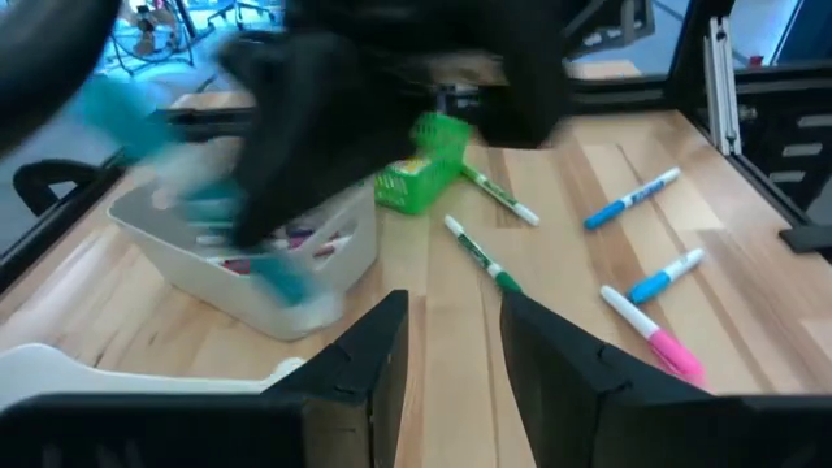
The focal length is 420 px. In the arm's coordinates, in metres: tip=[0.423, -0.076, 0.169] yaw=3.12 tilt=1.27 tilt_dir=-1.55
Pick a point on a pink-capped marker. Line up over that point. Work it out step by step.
Pink-capped marker: at (677, 358)
Going straight down, the gripper lands: below the picture
Gap right in the picture: about 0.137 m
Gap up in the picture: about 0.094 m
Picture right, in the arm's axes = (cos(yaw), sin(yaw)) = (cos(3.12), sin(3.12)) = (-1.000, 0.022)
Picture up, in the arm's axes = (-sin(yaw), cos(yaw)) = (-0.022, -1.000)
Move = gap right * picture right + gap up * picture up = 0.137 * (-1.000, 0.022) + 0.094 * (-0.022, -1.000) = (-0.139, -0.091) m
Goal = tip + move = (0.423, -0.076) + (-0.139, -0.091) = (0.284, -0.167) m
Length of the move = sqrt((-0.139)^2 + (-0.091)^2) = 0.166 m
Already lined up (within 0.02 m)? 0.166 >= 0.02, so no
